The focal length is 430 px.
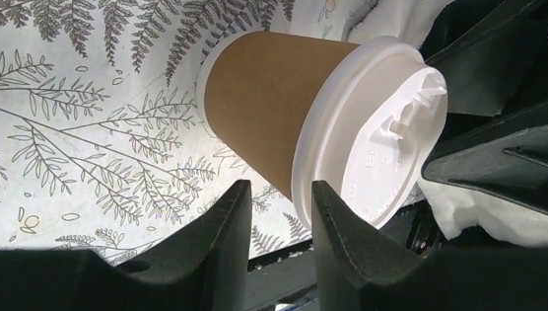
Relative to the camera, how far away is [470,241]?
517mm

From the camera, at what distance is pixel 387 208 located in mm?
194

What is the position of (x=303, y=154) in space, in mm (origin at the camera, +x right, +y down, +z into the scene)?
(10, -1, 151)

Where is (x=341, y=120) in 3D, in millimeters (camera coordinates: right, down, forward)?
(24, -12, 148)

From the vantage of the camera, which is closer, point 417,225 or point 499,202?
point 499,202

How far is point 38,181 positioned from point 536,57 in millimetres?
249

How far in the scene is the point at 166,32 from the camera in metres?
0.199

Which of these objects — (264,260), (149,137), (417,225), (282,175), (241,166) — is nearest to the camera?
(282,175)

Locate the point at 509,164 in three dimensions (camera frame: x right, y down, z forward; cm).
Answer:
(10.1, 0.4, 17.9)

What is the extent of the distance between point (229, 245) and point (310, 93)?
0.263 feet

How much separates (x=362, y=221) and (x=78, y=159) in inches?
5.75

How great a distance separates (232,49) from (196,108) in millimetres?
38

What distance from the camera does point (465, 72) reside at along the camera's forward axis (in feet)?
0.675

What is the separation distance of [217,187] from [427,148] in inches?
5.04

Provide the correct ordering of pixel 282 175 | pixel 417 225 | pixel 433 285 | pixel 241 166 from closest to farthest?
1. pixel 433 285
2. pixel 282 175
3. pixel 241 166
4. pixel 417 225

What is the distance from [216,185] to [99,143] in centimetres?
8.2

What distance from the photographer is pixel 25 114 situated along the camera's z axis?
17.3 centimetres

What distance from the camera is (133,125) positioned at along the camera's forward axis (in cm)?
20.8

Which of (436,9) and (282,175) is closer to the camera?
(282,175)

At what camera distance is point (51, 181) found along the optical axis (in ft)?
0.629

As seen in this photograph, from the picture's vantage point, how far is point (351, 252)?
0.082 m

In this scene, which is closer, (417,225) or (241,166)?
(241,166)

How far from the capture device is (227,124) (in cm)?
20.0
